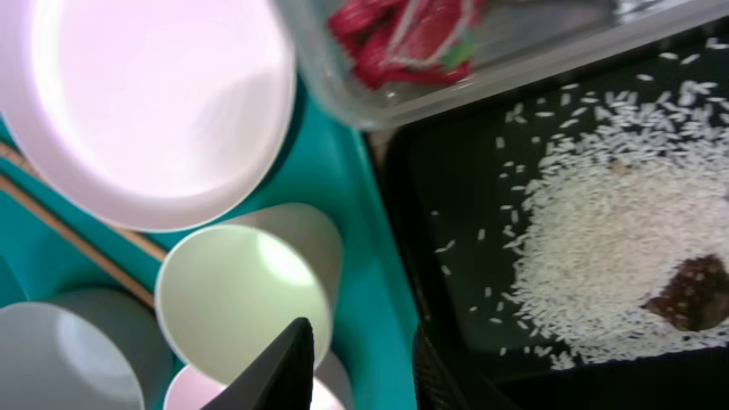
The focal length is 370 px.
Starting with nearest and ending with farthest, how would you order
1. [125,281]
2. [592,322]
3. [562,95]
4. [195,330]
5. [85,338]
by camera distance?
[195,330] < [562,95] < [592,322] < [125,281] < [85,338]

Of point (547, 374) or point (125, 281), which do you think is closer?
point (547, 374)

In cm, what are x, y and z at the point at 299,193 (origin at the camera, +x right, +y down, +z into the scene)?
(-3.8, -0.6, 22.7)

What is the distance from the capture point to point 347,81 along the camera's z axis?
0.381 feet

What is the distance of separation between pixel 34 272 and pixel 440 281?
295mm

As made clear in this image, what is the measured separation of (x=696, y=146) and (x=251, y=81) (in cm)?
23.7

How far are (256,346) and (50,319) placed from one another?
0.195m

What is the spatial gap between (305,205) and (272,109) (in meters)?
0.059

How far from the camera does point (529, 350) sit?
22.6 centimetres

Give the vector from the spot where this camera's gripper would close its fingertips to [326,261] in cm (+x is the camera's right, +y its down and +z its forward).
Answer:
(-1.6, -0.8, 7.6)

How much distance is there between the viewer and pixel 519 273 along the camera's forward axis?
214 millimetres

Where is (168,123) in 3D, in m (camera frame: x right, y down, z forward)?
(-0.118, -0.049, 0.224)

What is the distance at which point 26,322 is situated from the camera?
0.251m

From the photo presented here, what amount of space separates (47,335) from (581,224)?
367 millimetres

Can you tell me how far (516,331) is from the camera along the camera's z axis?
224 millimetres

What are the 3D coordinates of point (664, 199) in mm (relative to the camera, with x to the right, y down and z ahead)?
(160, -2, 193)

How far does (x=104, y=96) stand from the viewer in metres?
0.226

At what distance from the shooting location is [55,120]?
230 mm

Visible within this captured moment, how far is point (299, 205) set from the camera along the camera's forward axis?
0.731 feet

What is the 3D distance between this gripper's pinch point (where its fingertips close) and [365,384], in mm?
182

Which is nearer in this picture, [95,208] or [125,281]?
[95,208]

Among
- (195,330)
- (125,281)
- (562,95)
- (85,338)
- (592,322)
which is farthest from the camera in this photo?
(85,338)

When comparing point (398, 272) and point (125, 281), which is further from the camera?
point (125, 281)

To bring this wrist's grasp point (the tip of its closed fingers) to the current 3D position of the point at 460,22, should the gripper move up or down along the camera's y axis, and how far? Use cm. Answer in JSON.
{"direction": "up", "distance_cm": 9.7}

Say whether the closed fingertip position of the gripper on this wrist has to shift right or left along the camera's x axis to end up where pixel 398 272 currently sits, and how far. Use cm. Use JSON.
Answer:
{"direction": "right", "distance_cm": 2.2}

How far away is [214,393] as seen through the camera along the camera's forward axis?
241mm

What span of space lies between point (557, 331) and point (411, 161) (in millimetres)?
135
